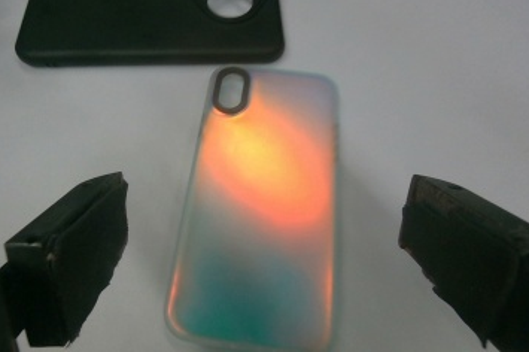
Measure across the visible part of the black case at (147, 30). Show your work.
Real size ≈ 16.2 cm
Endpoints: (20, 30), (283, 30)
Apparent size = 283 - 20 = 263 px
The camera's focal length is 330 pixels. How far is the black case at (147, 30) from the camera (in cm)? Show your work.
Depth = focal length · real size / apparent size = 330 · 16.2 / 263 = 20.3 cm
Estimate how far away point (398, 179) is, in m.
0.173
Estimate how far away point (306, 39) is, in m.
0.210
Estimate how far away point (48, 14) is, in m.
0.202
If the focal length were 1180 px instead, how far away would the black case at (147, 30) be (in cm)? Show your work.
Depth = focal length · real size / apparent size = 1180 · 16.2 / 263 = 72.7 cm
